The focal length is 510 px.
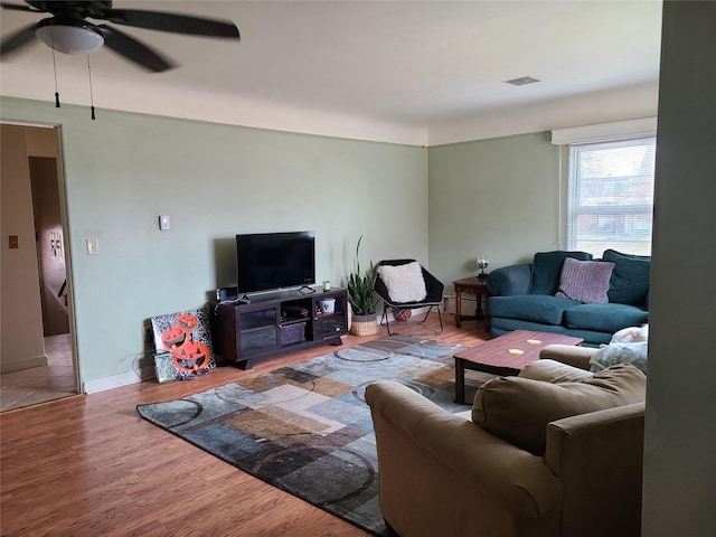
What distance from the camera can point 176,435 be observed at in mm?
3150

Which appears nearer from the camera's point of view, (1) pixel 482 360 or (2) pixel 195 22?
(2) pixel 195 22

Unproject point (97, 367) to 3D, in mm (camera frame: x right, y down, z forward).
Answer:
(-2049, 780, 4000)

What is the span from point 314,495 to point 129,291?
2.56 m

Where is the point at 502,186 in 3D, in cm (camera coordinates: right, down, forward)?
(173, -98, 605)

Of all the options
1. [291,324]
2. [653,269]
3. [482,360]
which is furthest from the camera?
[291,324]

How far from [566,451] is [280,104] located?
4358mm

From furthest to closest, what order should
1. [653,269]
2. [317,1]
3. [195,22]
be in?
[317,1] → [195,22] → [653,269]

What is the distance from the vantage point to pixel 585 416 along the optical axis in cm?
140

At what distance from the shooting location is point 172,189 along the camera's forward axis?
4348 mm

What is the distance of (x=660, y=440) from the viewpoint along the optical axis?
2.91 ft

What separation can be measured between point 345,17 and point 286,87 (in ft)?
5.30

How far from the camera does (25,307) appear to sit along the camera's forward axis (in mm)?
4750

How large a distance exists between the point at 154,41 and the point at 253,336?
2469 mm

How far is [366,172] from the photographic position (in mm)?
6004

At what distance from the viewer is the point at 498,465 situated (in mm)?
1375

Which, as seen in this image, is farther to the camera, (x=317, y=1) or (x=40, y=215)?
(x=40, y=215)

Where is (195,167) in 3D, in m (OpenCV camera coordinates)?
(-1.44, -0.89, 4.48)

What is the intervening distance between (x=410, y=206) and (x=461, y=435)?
5.23 metres

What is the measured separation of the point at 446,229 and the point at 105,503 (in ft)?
16.8

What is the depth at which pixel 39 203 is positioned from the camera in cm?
618

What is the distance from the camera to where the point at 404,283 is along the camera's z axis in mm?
5906

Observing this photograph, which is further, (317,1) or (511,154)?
(511,154)
